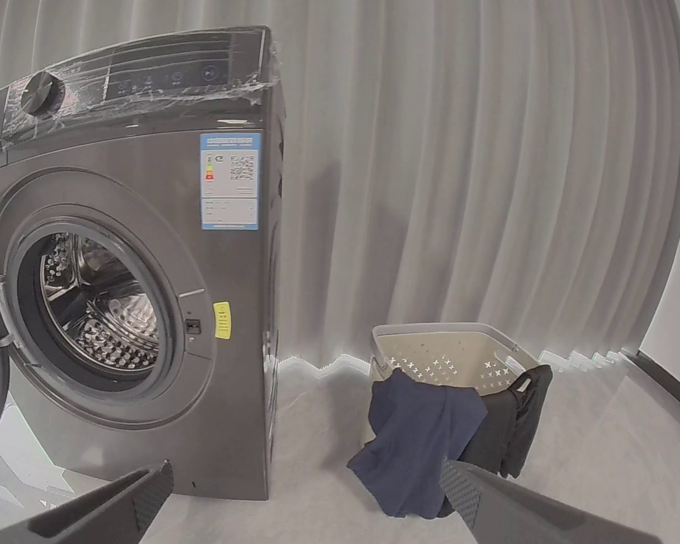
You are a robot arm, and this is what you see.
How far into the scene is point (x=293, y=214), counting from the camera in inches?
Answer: 36.5
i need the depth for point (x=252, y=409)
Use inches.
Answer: 16.3
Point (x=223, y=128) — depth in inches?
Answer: 11.7
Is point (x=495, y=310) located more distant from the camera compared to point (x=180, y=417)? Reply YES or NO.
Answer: YES
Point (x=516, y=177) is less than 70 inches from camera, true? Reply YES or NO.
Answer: YES
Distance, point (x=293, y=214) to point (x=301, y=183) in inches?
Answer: 4.1
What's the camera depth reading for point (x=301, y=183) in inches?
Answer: 36.1
